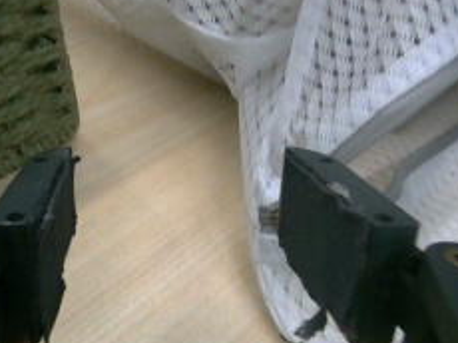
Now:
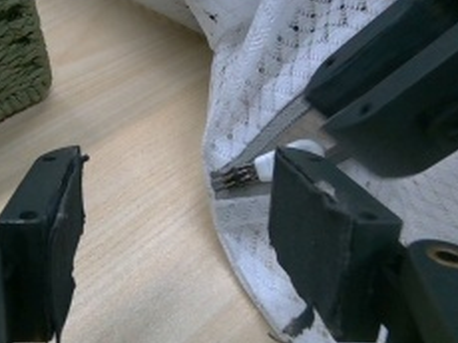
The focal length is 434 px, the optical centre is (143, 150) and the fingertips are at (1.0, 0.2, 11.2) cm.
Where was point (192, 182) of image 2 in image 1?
[208, 218]
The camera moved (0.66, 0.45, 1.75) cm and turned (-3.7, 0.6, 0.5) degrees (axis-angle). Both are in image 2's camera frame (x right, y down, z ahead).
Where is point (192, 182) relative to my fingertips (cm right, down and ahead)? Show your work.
In image 1: (208, 218)
Lens distortion: small
With the camera's turn undone = (208, 218) rotated by (3.7, -0.6, -0.5) degrees = (203, 189)
Disparity in x = 203 − 192 = 11 px
Pixels from centre = 203 − 143 = 60 px
Depth = (focal length × move right − pixels from centre × move ahead) ÷ disparity = (434 × 0.66 − 60 × 1.75) ÷ 11 = (286.44 − 105) ÷ 11 = 181.44 ÷ 11 = 16.5 cm
Right of the camera = (x − centre x) × depth ÷ focal length = (192 − 143) × 16.5 ÷ 434 = 1.9 cm
Down from the camera = (y − centre y) × depth ÷ focal length = (182 − 150) × 16.5 ÷ 434 = 1.2 cm
From the fingertips = (right, down, depth) − fingertips = (1.9, 1.2, 16.5) − (1.0, 0.2, 11.2) = (0.9, 1.0, 5.3) cm
Between the fingers? no
